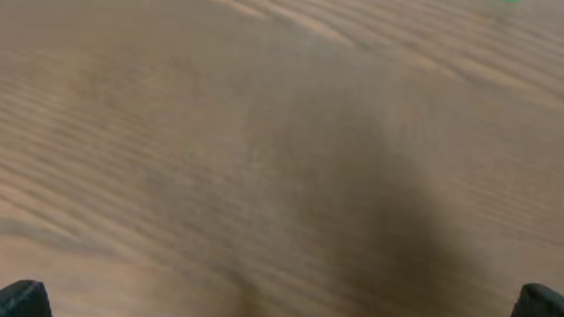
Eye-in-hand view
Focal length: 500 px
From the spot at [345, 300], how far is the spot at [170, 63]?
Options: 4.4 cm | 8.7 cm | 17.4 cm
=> 17.4 cm
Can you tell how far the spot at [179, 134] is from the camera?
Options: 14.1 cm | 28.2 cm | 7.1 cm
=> 28.2 cm
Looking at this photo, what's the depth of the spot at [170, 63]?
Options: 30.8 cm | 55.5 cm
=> 30.8 cm
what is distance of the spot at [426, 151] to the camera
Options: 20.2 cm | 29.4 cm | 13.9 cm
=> 29.4 cm
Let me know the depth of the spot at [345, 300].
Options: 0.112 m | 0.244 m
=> 0.244 m
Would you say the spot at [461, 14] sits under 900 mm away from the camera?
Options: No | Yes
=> Yes
